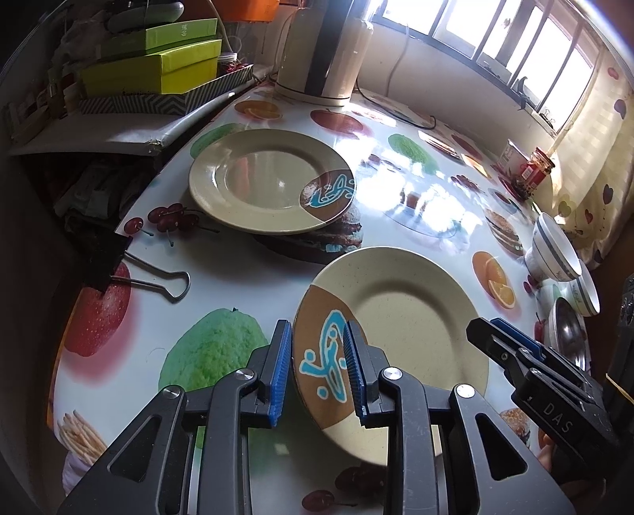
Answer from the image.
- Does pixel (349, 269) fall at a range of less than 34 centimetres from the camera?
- yes
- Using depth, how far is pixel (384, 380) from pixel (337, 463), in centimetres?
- 8.6 centimetres
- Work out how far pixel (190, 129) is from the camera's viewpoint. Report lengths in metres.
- 0.280 metres
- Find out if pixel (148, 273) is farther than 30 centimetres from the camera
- no
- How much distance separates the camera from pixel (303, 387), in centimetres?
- 10.2 centimetres
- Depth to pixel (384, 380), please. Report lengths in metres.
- 0.073 metres
